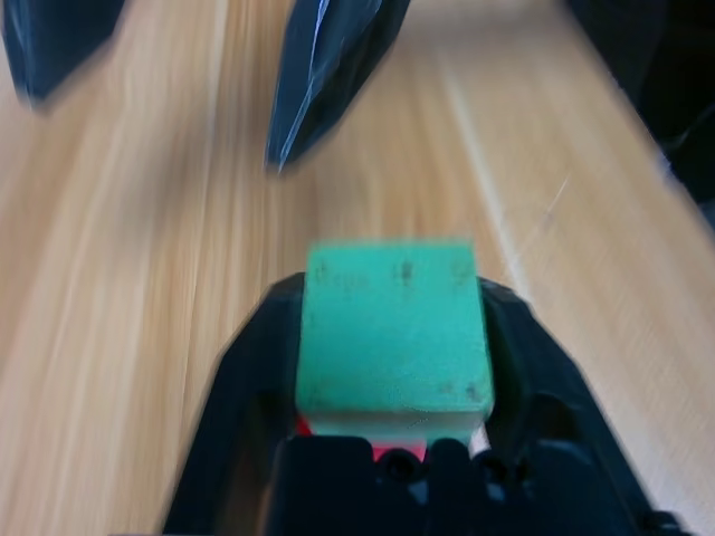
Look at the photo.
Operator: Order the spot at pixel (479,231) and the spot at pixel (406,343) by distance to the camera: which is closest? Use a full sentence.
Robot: From the camera's viewpoint, the closer of the spot at pixel (479,231) and the spot at pixel (406,343) is the spot at pixel (406,343).
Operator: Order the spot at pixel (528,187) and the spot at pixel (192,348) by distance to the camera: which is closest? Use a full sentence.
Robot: Measured from the camera, the closer of the spot at pixel (528,187) and the spot at pixel (192,348) is the spot at pixel (192,348).
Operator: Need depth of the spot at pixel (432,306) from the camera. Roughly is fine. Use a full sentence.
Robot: The distance between the camera and the spot at pixel (432,306) comes out to 10 cm.
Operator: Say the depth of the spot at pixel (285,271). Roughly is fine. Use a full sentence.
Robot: The camera sees the spot at pixel (285,271) at a depth of 21 cm.
